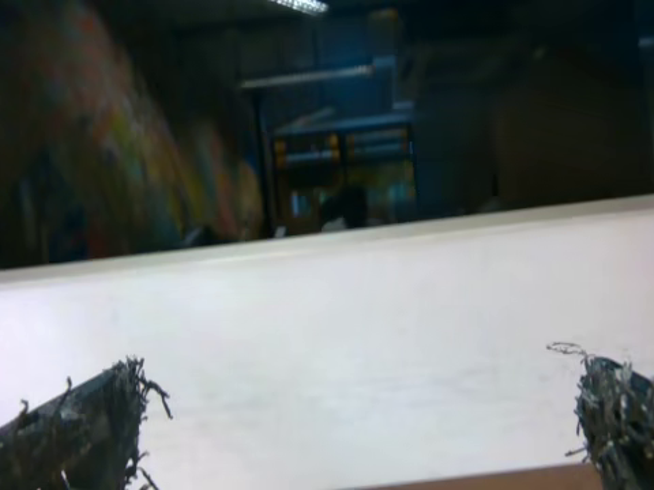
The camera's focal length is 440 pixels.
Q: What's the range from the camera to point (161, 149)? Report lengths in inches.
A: Approximately 98.9 inches.
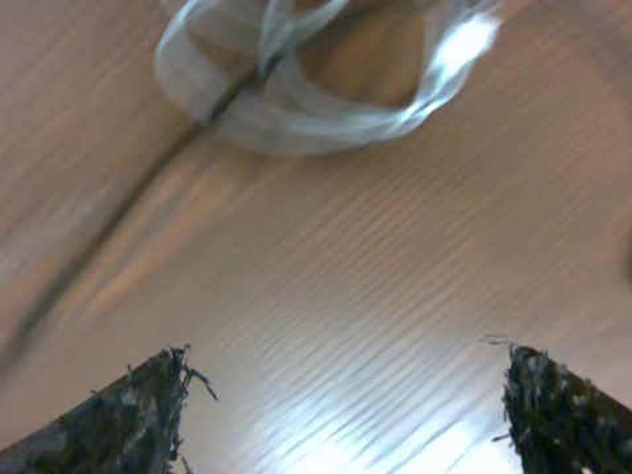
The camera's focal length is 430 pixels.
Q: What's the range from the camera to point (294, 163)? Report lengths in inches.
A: Approximately 8.1 inches.
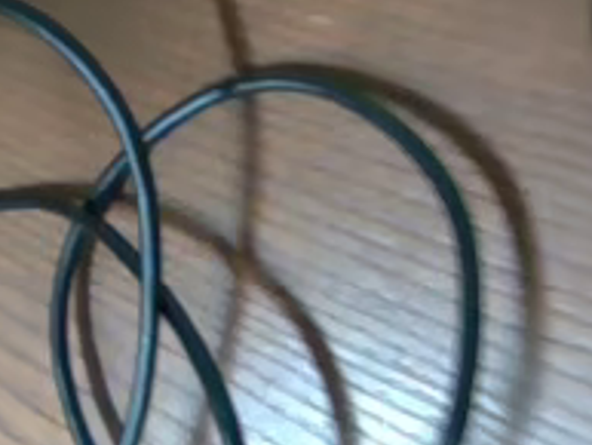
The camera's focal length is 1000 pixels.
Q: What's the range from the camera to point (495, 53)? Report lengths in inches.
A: Approximately 8.0 inches.
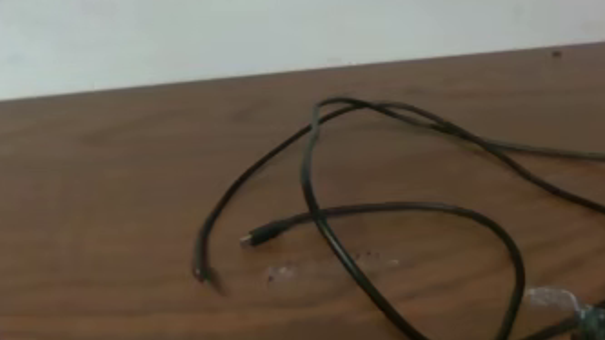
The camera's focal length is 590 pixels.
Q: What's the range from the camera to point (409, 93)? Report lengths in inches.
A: Approximately 22.1 inches.
